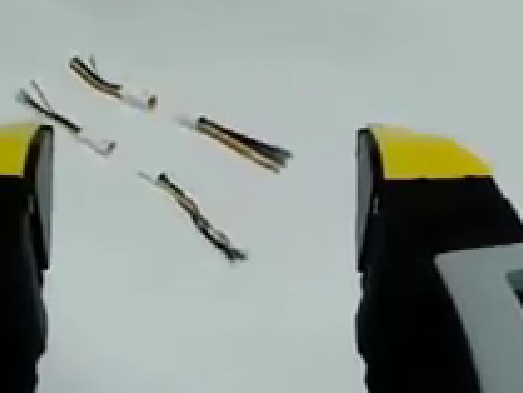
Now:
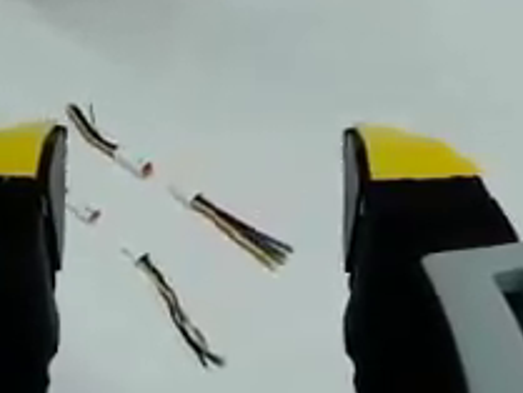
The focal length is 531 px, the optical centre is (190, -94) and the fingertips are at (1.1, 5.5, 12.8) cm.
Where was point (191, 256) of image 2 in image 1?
[203, 170]
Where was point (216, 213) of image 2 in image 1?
[219, 131]
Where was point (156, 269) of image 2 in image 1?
[174, 184]
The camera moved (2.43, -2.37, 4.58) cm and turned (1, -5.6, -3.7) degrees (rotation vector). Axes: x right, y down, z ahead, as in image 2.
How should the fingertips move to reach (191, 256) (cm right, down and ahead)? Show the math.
Same point in image 1: (203, 170)
Lens distortion: too large to triangulate
Depth by eye ≈ 24.5 cm
Right of the camera ≈ 0.0 cm
Down from the camera ≈ 19.2 cm
Offset = (right, down, depth) − fingertips = (0.0, 19.2, 24.5) − (1.1, 5.5, 12.8) = (-1.1, 13.7, 11.7) cm
Between the fingers? no
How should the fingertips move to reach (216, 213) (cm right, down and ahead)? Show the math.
Same point in image 1: (219, 131)
Lens distortion: too large to triangulate
Depth by eye ≈ 27.2 cm
Right of the camera ≈ 1.5 cm
Down from the camera ≈ 17.9 cm
Offset = (right, down, depth) − fingertips = (1.5, 17.9, 27.2) − (1.1, 5.5, 12.8) = (0.4, 12.4, 14.4) cm
Between the fingers? no
